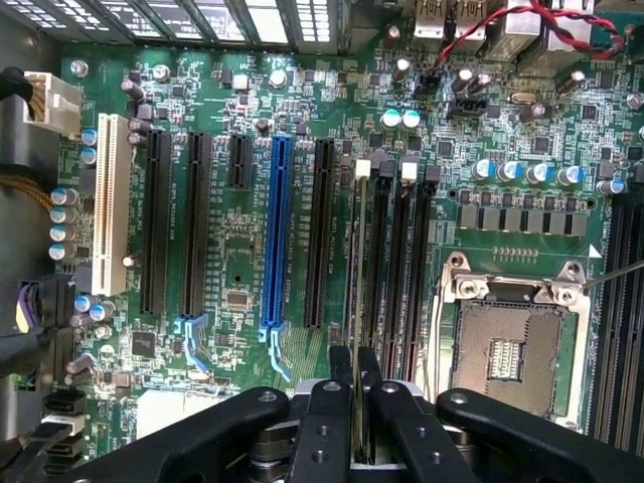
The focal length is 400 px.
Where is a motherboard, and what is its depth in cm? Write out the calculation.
Pixel: (278, 208)
Edge pixels: (51, 249), (610, 220)
Apparent size = sqrt((610 - 51)^2 + (249 - 220)^2) = 560 px
Physical size ≈ 27.2 cm
Depth = focal length * physical size / apparent size = 400 * 27.2 / 560 = 19.4 cm
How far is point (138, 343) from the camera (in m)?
0.202
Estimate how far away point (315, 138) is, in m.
0.193
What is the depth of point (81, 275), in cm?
19.7
